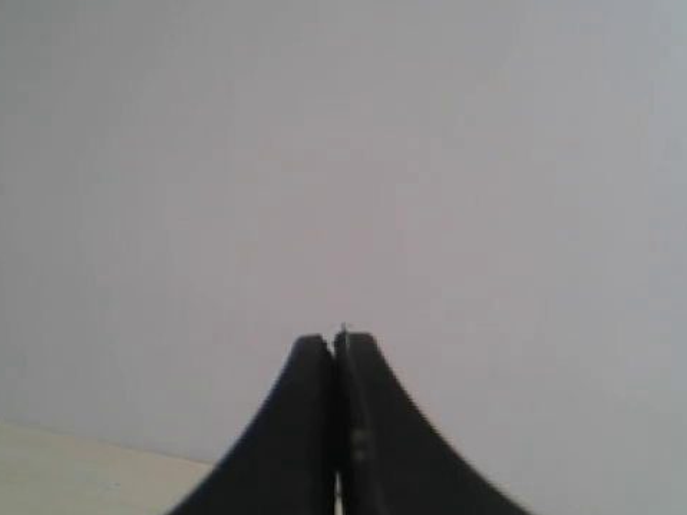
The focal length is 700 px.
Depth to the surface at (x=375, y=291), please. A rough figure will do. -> 26 inches
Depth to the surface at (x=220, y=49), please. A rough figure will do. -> 23 inches
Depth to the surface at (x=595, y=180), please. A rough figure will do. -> 25 inches
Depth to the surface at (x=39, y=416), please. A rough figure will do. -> 26 inches
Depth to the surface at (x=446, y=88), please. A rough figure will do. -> 23 inches
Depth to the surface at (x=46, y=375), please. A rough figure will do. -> 26 inches
